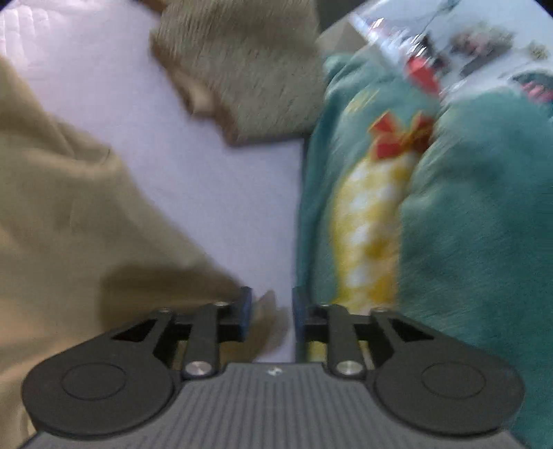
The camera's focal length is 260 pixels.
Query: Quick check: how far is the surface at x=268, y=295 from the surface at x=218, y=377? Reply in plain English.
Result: The actual distance between the surface at x=268, y=295 and the surface at x=218, y=377 is close to 180 mm.
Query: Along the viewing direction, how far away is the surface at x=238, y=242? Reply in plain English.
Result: The distance between the lens and the surface at x=238, y=242 is 226 mm.
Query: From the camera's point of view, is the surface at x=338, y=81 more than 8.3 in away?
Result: yes
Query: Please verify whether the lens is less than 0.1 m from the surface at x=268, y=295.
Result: no
